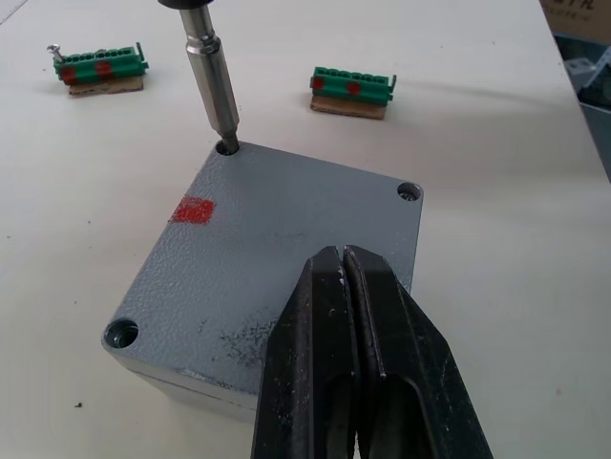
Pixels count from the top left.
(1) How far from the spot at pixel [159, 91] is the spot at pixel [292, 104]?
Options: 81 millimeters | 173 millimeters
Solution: 81 millimeters
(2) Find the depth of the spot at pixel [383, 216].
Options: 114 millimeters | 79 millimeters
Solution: 114 millimeters
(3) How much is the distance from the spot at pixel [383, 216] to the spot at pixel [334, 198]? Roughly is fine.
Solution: 16 millimeters.
